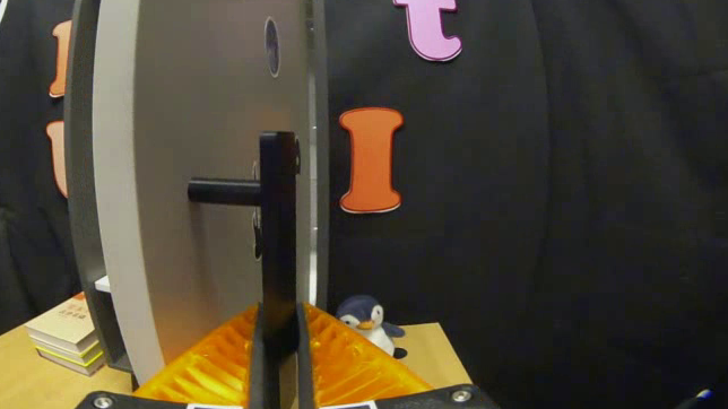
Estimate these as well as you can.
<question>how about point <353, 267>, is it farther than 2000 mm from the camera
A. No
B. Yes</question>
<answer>A</answer>
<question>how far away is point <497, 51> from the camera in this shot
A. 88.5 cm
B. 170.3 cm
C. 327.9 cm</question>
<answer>A</answer>
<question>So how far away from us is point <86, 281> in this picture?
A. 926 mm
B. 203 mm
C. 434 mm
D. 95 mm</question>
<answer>C</answer>
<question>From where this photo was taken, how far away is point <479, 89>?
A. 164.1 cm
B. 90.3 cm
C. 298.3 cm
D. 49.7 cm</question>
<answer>B</answer>
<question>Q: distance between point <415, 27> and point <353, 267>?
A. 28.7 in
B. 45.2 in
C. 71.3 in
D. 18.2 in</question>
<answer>A</answer>
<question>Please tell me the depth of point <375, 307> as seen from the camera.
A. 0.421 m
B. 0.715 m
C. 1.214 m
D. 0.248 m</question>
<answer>B</answer>
